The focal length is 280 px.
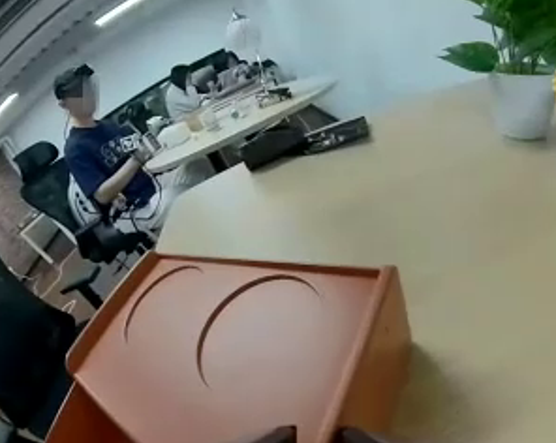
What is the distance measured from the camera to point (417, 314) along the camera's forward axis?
204mm

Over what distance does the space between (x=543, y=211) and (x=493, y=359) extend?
0.19 metres

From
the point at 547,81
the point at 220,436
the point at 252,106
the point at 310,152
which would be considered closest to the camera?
the point at 220,436

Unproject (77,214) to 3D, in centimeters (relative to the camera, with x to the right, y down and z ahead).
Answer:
(-136.2, -9.9, 181.2)

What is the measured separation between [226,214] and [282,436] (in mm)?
458

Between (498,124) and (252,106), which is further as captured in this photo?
(252,106)

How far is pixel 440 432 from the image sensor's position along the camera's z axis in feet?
0.41

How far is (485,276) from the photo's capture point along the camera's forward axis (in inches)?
7.95

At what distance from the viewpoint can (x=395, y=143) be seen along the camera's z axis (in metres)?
0.48

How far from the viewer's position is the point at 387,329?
13.1 centimetres

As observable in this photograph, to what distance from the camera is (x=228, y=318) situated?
0.17 metres

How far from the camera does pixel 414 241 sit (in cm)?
27.4

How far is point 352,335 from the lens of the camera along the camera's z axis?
127 millimetres

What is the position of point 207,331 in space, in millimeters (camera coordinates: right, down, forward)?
(-45, 66, 166)

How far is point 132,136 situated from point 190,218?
4.370 feet

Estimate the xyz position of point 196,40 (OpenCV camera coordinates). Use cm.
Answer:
(-140.7, -306.8, 460.7)

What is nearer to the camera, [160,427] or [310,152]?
[160,427]

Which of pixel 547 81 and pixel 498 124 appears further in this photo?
pixel 498 124

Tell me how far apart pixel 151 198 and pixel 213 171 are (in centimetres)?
42.2

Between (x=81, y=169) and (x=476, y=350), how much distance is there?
1994mm

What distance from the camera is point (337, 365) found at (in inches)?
4.69

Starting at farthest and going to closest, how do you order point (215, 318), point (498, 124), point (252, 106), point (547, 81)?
point (252, 106), point (498, 124), point (547, 81), point (215, 318)

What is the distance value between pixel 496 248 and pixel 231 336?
246mm
